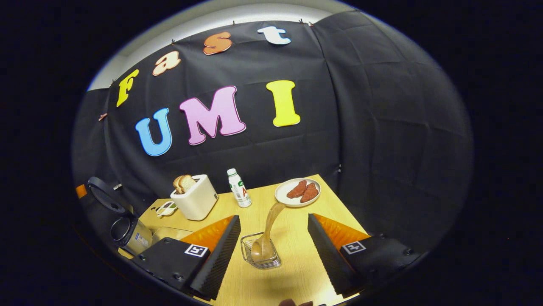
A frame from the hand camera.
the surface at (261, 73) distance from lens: 661 mm
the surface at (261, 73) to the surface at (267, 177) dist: 718 mm
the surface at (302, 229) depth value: 365 mm
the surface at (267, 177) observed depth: 831 mm
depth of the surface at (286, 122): 761 mm
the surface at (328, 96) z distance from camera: 753 mm
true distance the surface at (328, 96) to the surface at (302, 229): 840 mm
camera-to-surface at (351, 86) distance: 632 mm
